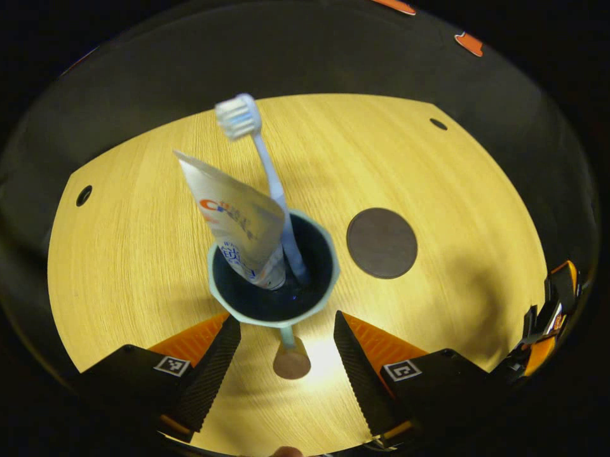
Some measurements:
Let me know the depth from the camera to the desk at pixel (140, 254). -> Roughly 22.5 cm
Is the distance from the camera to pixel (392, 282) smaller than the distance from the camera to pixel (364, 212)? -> Yes
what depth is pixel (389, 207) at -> Roughly 28.4 cm
